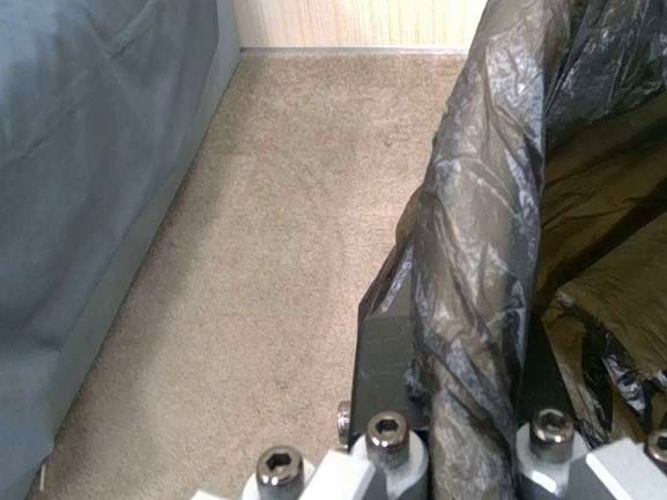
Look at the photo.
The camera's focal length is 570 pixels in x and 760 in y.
Any idea how far the point at (119, 84) is from the point at (249, 300)?
a. 0.442 m
b. 0.246 m

b.

Depth of the point at (119, 84) from the viewer?
a. 1.206 m
b. 0.645 m
c. 0.345 m
d. 2.254 m

b.

Need depth of the point at (367, 223) from the camera.
a. 0.801 m
b. 1.127 m

a.

What is the distance between the camera and the point at (249, 300)?
a. 0.752 m
b. 1.272 m

a.

